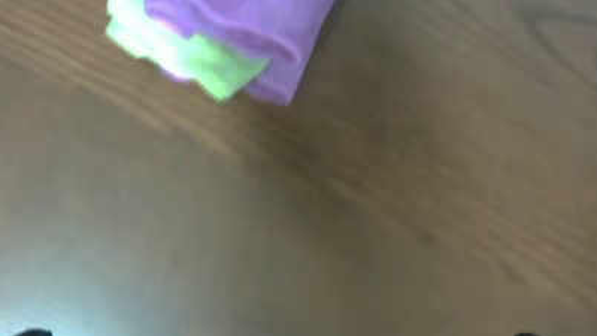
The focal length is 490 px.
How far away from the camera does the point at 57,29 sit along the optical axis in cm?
36.5

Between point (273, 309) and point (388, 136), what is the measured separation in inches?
6.91

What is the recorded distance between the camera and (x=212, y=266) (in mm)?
366

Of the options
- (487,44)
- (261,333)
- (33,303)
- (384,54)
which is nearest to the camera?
(33,303)

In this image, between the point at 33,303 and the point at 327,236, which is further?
the point at 327,236

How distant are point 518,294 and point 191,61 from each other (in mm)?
341

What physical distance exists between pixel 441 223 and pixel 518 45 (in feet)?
0.640

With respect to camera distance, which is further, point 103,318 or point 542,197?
point 542,197

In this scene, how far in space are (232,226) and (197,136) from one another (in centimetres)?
7.5

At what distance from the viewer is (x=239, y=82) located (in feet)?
1.154

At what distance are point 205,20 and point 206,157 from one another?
11.0 centimetres

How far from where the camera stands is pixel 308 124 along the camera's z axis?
1.333ft

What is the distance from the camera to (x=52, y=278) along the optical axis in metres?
0.334

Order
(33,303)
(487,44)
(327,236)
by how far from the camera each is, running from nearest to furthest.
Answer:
(33,303), (327,236), (487,44)

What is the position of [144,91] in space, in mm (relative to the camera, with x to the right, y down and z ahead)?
(-121, -59, 375)

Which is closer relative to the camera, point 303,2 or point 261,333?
point 303,2

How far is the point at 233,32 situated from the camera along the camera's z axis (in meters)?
0.317

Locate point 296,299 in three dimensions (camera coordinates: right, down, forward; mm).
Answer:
(-2, 104, 379)

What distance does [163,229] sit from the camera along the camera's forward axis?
1.184 feet

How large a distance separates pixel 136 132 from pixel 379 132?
0.662 ft

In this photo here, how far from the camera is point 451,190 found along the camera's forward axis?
0.432m

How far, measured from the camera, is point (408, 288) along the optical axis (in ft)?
1.330

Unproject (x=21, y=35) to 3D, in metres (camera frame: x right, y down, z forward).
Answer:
(-0.209, -0.100, 0.357)
